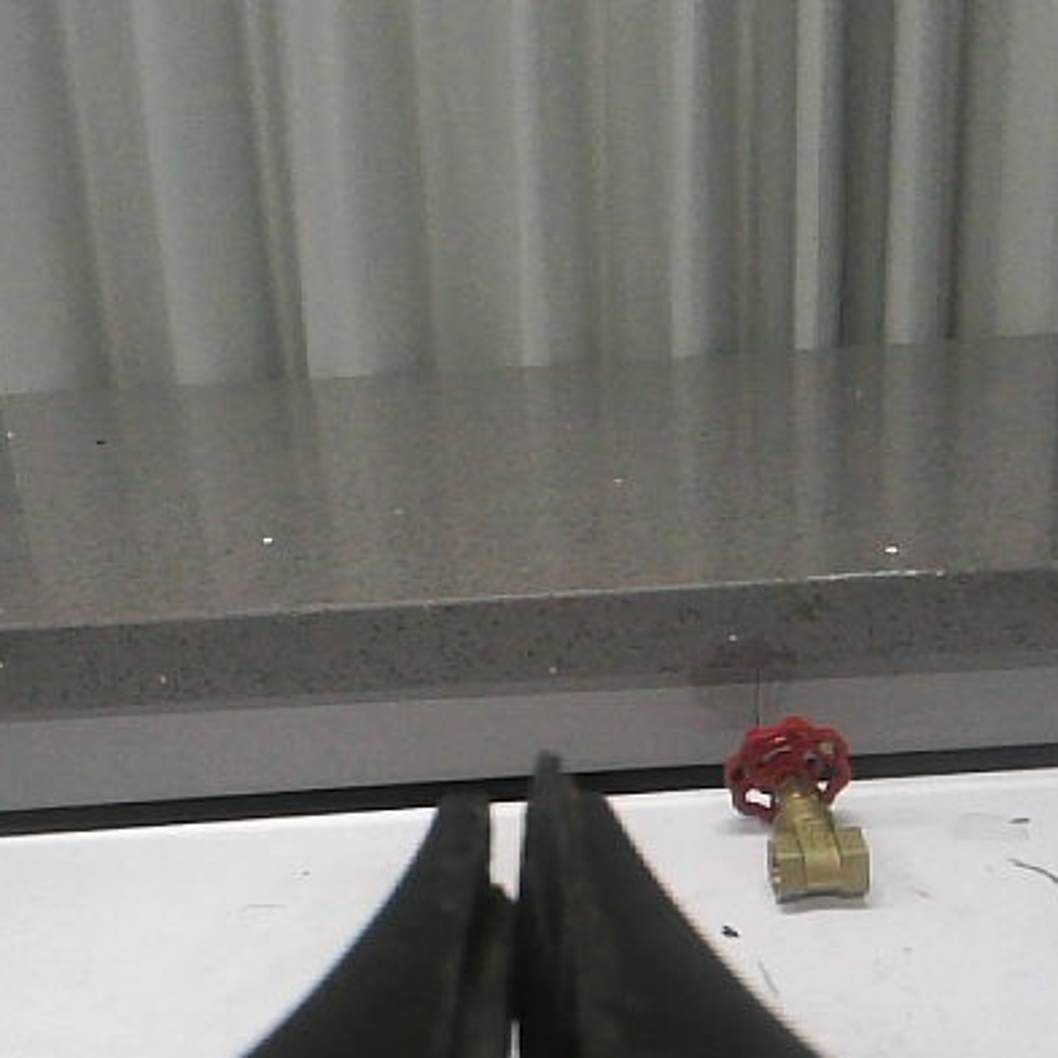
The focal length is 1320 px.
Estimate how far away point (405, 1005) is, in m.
0.084
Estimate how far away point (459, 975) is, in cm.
8.8
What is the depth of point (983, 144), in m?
1.176
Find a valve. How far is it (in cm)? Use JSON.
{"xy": [787, 768], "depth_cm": 53.6}
